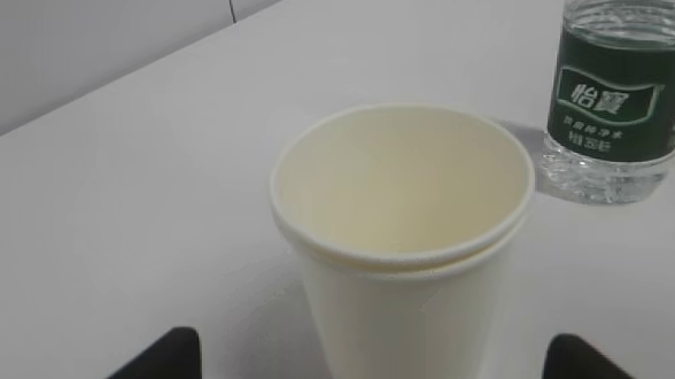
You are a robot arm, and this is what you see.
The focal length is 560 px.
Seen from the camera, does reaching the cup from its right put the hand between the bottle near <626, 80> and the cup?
Yes.
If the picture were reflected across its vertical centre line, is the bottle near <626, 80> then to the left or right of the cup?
Left.
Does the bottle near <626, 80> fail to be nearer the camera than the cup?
Yes.
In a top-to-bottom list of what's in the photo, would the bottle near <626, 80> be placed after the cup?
No.
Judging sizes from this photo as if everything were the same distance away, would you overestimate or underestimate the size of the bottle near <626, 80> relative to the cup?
Underestimate.
